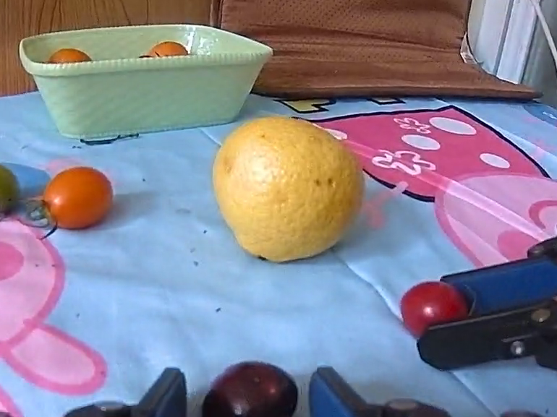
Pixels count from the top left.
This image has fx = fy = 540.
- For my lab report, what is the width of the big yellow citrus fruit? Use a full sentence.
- The span of the big yellow citrus fruit from edge to edge is 2.4 in.
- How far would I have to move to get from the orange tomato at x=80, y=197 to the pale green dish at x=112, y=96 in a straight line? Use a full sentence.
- As the crow flies, the orange tomato at x=80, y=197 to the pale green dish at x=112, y=96 is 4.6 in.
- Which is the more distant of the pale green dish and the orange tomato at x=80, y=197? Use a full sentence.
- From the camera's viewpoint, the farther of the pale green dish and the orange tomato at x=80, y=197 is the pale green dish.
